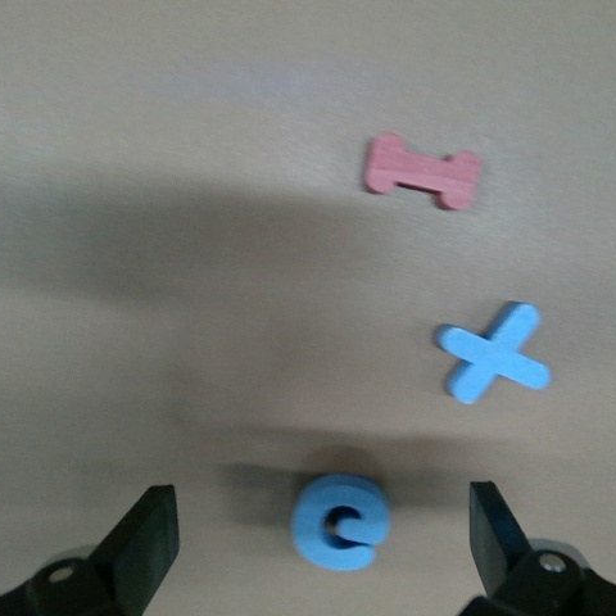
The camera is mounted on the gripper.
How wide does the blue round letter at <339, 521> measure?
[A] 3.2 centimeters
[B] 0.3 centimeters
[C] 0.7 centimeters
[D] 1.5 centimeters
A

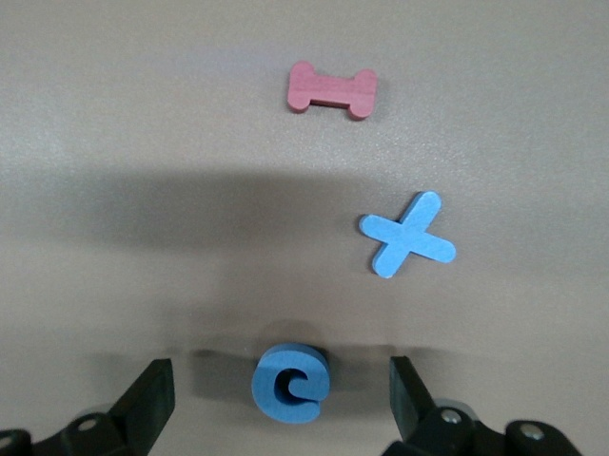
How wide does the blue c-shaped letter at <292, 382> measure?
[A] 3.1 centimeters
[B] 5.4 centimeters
A

